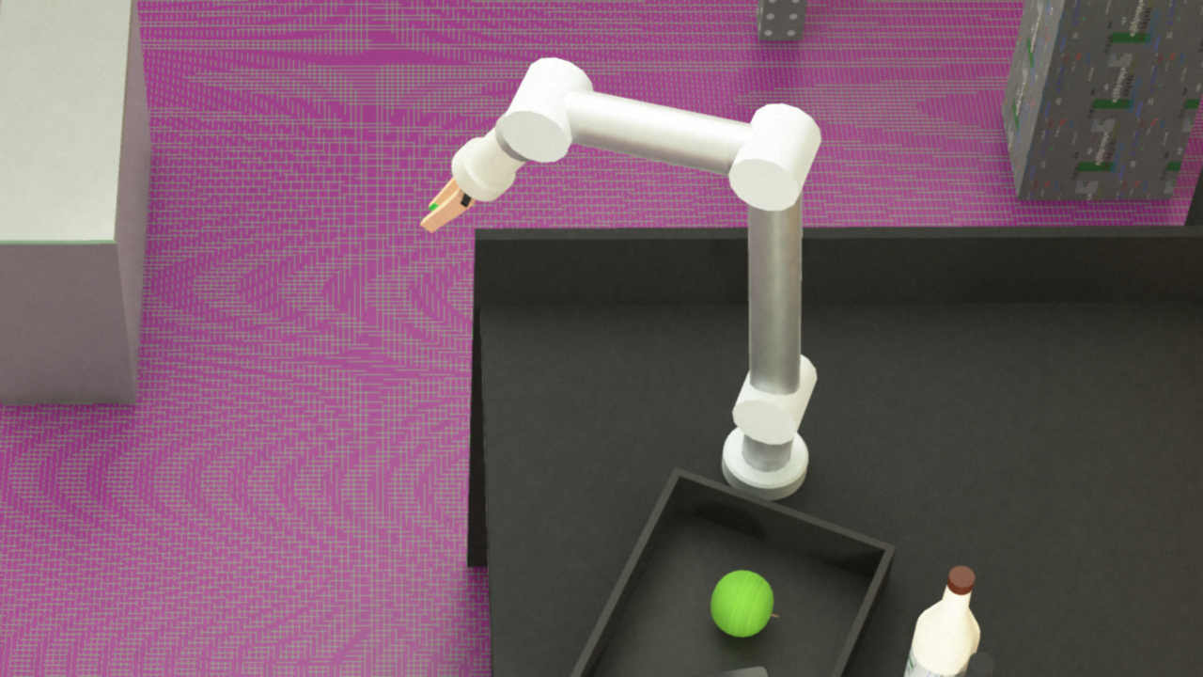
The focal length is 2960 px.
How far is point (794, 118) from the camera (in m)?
3.42
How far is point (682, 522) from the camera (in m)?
3.82
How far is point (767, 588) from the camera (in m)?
3.68
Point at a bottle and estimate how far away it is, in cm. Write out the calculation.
Pixel: (945, 632)
Opposite edges: (919, 617), (979, 632)
Apparent size = √((979 - 919)² + (632 - 617)²) = 62 px
True size ≈ 7.3 cm
Depth = focal length · true size / apparent size = 2960 · 7.3 / 62 = 348.5 cm
